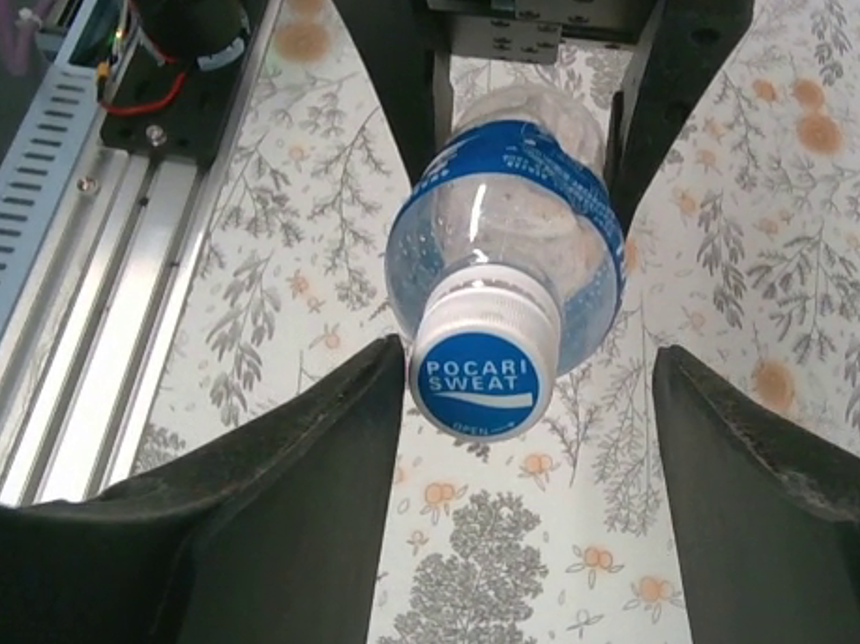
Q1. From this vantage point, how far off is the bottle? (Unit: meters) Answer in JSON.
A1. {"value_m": 0.172}

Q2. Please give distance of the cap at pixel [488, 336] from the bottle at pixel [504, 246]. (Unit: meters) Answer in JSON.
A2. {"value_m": 0.035}

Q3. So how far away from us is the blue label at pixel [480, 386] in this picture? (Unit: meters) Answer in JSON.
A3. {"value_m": 0.147}

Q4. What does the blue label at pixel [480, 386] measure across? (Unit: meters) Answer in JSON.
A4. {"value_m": 0.024}

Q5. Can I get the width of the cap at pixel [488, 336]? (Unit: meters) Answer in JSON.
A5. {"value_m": 0.029}

